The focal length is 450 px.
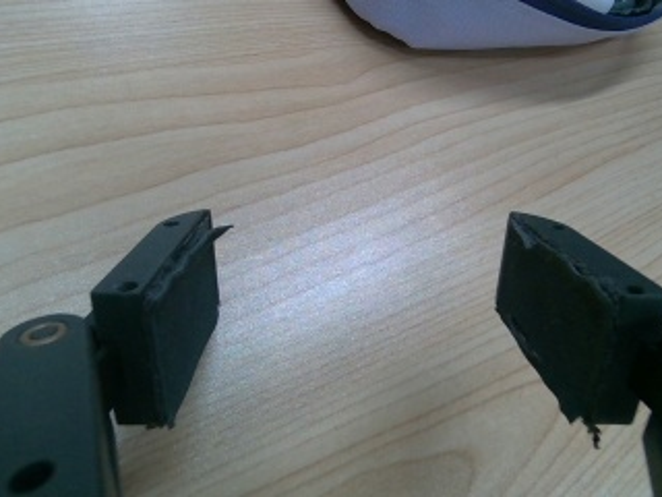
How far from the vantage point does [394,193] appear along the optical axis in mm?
144

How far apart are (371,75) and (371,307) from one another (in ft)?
0.31

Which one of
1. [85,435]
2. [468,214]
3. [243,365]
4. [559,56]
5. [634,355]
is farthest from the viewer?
[559,56]

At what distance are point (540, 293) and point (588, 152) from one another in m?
0.13

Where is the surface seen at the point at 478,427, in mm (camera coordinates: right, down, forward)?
(37, 45, 113)

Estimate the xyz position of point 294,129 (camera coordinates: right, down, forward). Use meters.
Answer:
(-0.012, -0.038, 0.145)

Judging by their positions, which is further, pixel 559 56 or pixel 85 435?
pixel 559 56

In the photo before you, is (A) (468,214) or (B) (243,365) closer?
(B) (243,365)

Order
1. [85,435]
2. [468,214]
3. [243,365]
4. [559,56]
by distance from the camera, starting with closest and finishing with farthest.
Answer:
[85,435]
[243,365]
[468,214]
[559,56]

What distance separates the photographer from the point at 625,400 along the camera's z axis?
2.88 inches

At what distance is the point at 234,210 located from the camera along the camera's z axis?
4.85 inches

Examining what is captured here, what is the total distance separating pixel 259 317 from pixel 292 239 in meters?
0.03

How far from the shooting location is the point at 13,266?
99 millimetres

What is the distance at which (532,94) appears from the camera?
198 millimetres

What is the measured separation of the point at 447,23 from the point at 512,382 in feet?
0.44

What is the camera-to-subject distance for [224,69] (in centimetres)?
14.9

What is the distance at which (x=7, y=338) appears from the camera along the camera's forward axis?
64 millimetres

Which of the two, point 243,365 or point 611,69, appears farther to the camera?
point 611,69

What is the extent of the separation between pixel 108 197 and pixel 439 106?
0.404 feet

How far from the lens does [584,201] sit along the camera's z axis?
0.17 metres

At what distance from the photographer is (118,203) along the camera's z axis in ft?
0.37

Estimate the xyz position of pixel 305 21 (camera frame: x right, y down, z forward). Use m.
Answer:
(-0.010, -0.089, 0.175)

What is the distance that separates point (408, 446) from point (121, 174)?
3.95 inches
